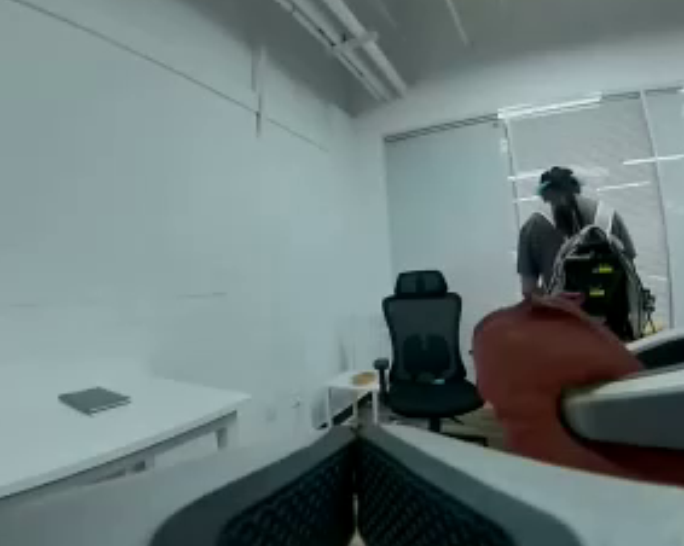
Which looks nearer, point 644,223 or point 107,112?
point 107,112

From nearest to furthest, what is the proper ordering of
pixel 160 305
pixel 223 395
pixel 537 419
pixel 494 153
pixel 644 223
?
1. pixel 537 419
2. pixel 223 395
3. pixel 160 305
4. pixel 644 223
5. pixel 494 153

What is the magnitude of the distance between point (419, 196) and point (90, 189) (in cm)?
232.7

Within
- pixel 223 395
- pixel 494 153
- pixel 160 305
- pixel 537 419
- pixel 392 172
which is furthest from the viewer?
pixel 392 172

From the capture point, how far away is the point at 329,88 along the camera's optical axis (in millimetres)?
2849

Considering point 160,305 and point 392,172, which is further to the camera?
point 392,172

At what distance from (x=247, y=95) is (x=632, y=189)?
8.817 feet

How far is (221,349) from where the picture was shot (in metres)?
1.733

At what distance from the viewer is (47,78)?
1034 mm

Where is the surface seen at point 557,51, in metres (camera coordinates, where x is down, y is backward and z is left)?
(-1.733, -2.296, -1.683)

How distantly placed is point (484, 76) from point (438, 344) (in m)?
2.150

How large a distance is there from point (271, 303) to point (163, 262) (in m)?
0.729

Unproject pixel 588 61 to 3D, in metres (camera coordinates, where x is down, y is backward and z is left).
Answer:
(-1.618, -2.190, -1.891)

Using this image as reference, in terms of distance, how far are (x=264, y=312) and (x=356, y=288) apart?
1.108 meters

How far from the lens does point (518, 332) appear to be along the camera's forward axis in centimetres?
19.5

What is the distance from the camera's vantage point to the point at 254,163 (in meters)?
2.032

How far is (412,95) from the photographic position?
286.8 centimetres

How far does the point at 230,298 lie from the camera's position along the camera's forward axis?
5.973 feet

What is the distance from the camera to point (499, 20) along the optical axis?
8.160 ft

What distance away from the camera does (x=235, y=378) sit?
1.802 metres

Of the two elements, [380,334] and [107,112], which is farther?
[380,334]

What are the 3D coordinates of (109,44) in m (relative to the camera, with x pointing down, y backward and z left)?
(-0.951, -1.244, 1.001)

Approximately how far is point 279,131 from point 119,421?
6.247 feet
